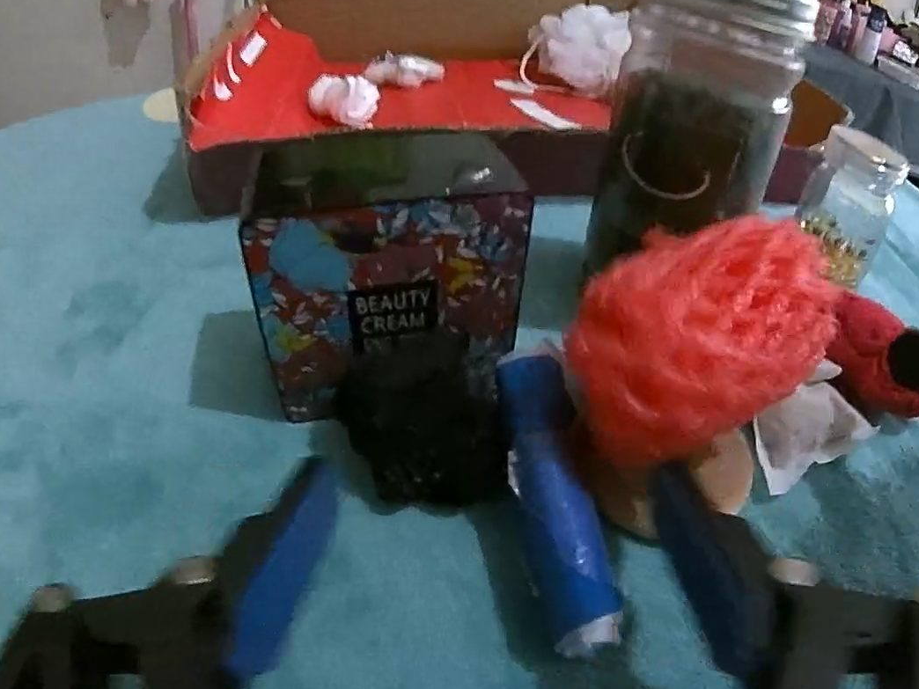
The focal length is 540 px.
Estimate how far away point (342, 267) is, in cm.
12.0
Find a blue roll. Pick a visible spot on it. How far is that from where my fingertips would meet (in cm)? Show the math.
Where the fingertips would meet: at (491, 464), depth: about 13.1 cm
Blue roll: at (562, 537), depth: about 10.6 cm
Ahead = object depth - fingertip depth = 10.6 - 13.1 = -2.5 cm
Right of the fingertips: about 1.5 cm
Down from the fingertips: about 1.0 cm
Distance = sqrt(ahead^2 + right^2 + down^2) = sqrt((-2.5)^2 + 1.5^2 + 1.0^2) = 3.1 cm
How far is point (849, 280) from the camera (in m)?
0.206
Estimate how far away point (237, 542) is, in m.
0.078
